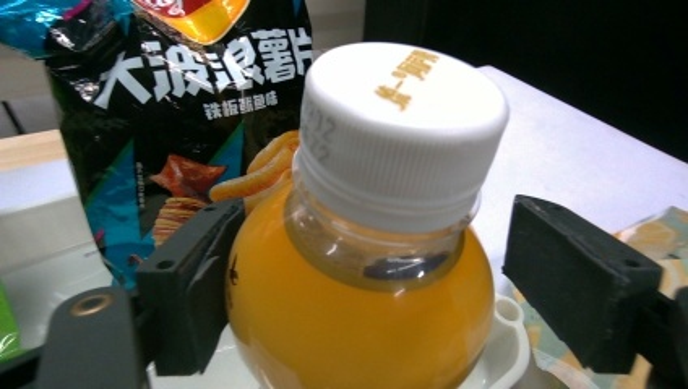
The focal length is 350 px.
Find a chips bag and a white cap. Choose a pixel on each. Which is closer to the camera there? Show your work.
Chips bag: at (177, 72), depth ≈ 13.8 cm
White cap: at (404, 111), depth ≈ 5.0 cm
Compare the depths: 5.0 < 13.8
Closer to the camera: white cap
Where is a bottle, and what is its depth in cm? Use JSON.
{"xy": [362, 287], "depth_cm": 6.2}
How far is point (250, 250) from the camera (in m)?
0.071
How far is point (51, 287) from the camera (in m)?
0.197
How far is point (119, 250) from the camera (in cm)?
16.1
